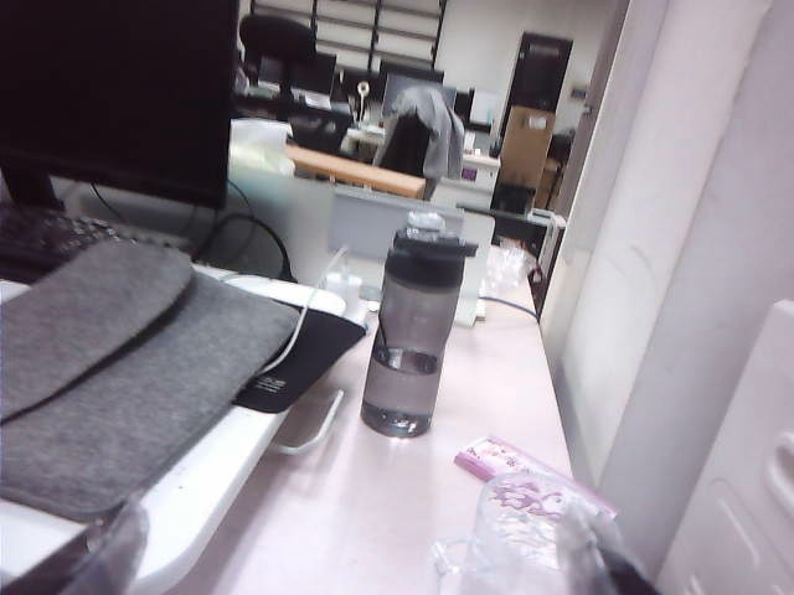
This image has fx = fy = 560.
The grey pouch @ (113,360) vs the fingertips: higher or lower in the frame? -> higher
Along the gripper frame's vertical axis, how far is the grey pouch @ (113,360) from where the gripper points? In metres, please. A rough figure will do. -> 0.17 m down
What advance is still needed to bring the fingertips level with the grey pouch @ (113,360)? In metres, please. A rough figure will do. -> 0.29 m
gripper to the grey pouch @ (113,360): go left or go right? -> left
